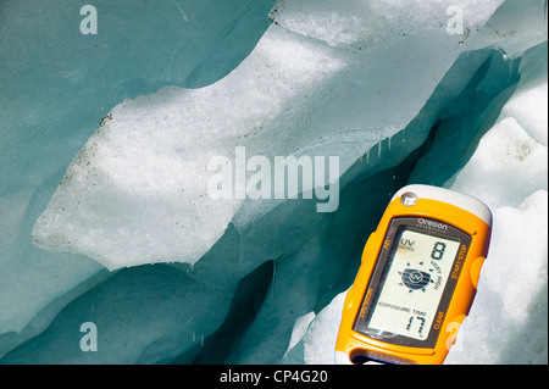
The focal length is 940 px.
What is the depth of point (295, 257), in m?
0.42
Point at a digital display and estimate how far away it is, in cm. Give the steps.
Position in the image: (411, 281)
Opposite edges: (382, 338), (441, 223)
Size in pixels = sqrt((441 - 382)**2 + (338 - 223)**2) = 129 px
Actual size ~ 5.2 cm
Distance = focal length * actual size / size in pixels = 940 * 5.2 / 129 = 37.9 cm
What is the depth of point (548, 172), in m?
0.38
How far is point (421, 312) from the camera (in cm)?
37.8
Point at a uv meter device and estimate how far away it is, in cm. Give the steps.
Position in the image: (415, 278)
Opposite edges: (370, 361), (460, 193)
Size in pixels = sqrt((460 - 370)**2 + (361 - 193)**2) = 191 px
Actual size ~ 7.8 cm
Distance = focal length * actual size / size in pixels = 940 * 7.8 / 191 = 38.4 cm
